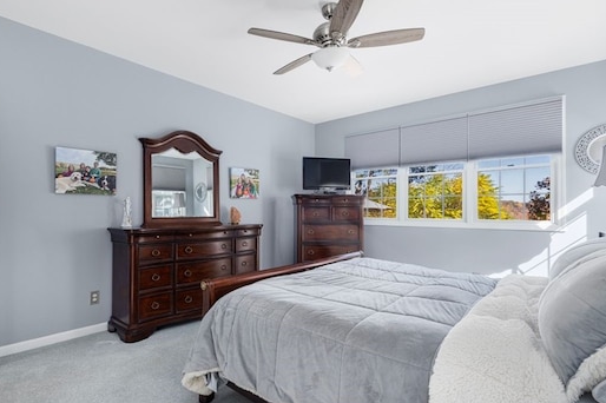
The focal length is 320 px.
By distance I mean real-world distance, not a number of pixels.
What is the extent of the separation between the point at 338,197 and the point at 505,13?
103 inches

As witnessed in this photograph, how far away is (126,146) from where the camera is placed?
324 centimetres

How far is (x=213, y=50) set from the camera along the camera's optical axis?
10.3 feet

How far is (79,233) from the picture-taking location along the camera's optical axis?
9.44ft

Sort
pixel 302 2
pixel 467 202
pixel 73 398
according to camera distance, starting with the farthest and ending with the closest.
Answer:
1. pixel 467 202
2. pixel 302 2
3. pixel 73 398

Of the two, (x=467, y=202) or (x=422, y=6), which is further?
(x=467, y=202)

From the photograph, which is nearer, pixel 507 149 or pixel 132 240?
pixel 132 240

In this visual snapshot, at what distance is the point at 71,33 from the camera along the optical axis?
2772 millimetres

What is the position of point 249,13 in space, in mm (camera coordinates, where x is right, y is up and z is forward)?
(-437, 1489, 2586)

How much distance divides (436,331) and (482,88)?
3.88 meters

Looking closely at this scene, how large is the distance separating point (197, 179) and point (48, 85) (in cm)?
167

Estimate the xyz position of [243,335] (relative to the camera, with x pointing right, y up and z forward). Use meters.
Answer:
(-0.33, -0.72, 1.70)

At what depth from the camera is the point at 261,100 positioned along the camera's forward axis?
15.1 ft

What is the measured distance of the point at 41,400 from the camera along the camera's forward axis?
1.85 m

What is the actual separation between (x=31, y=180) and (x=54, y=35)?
4.38 ft

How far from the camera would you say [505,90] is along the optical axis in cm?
412

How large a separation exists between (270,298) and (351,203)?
3.09 metres

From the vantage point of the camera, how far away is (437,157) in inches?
178

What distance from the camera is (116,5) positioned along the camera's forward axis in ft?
7.91

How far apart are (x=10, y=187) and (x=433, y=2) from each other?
144 inches

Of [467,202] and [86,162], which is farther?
[467,202]

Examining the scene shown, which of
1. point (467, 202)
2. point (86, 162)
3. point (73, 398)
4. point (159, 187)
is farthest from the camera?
point (467, 202)

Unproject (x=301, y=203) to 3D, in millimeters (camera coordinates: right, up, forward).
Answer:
(-44, -31, 4650)
